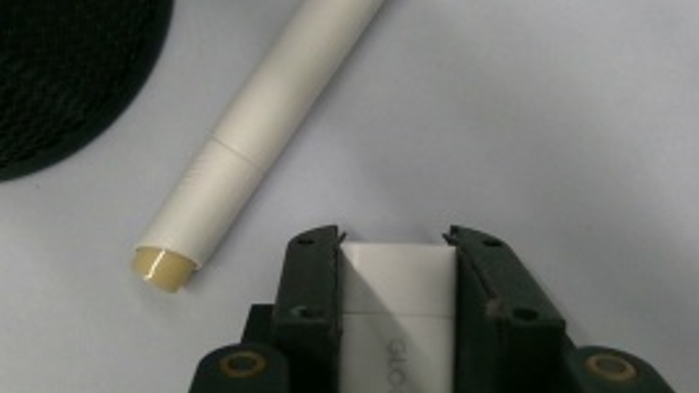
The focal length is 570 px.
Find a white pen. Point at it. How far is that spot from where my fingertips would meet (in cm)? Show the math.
Where the fingertips would meet: at (382, 263), depth ≈ 11.2 cm
White pen: at (289, 106), depth ≈ 10.5 cm
Forward = object depth − fingertip depth = 10.5 − 11.2 = -0.7 cm
Right of the fingertips ≈ -1.8 cm
Down from the fingertips ≈ -2.9 cm
Total distance = √(forward² + right² + down²) = √((-0.7)² + (-1.8)² + (-2.9)²) = 3.5 cm
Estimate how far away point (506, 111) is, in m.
0.112
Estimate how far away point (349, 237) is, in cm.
11.2
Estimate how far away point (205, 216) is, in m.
0.104
